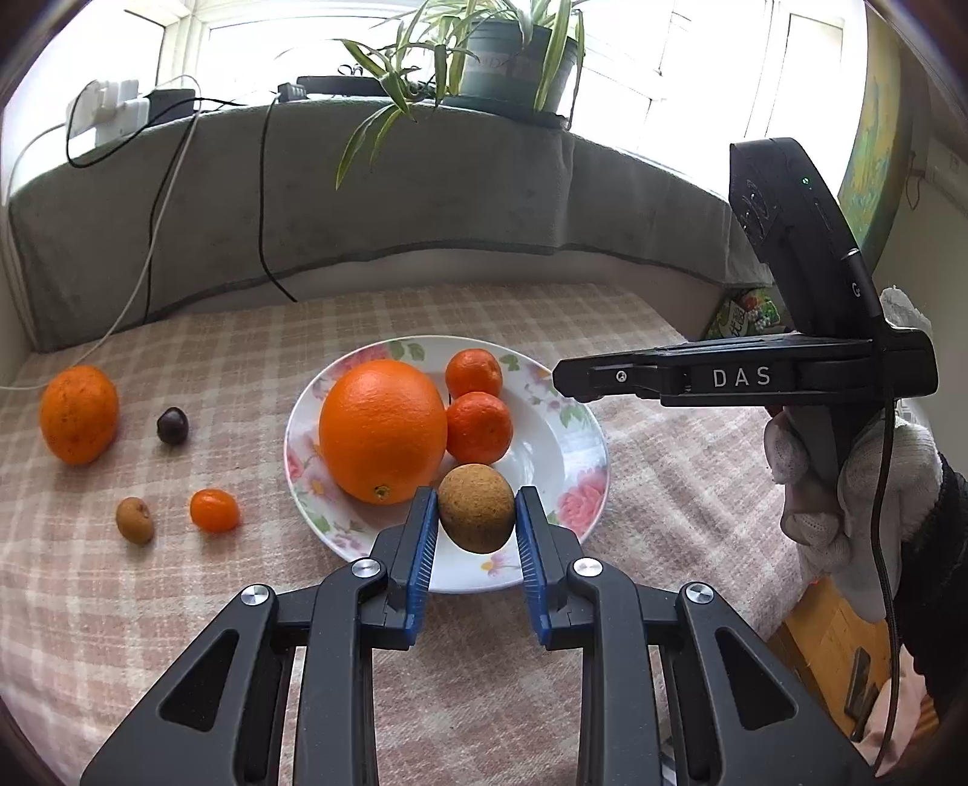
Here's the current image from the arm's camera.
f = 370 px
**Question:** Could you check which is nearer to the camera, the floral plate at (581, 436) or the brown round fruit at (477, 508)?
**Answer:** brown round fruit

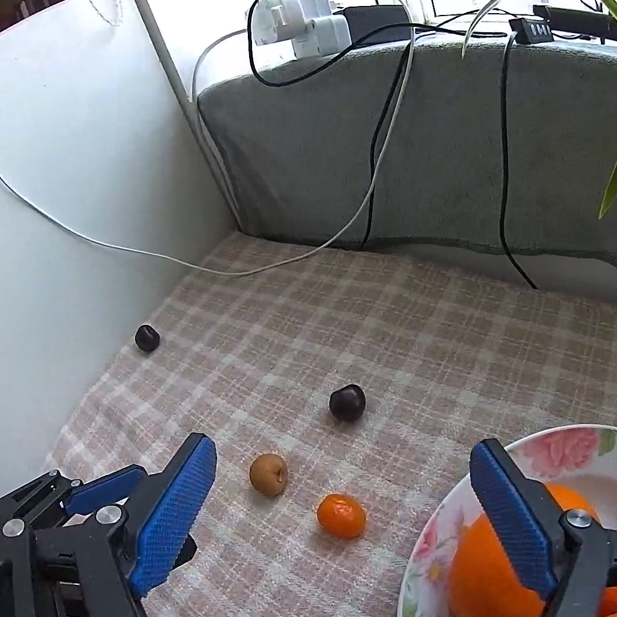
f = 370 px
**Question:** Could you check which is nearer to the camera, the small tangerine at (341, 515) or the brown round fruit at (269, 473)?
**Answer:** small tangerine

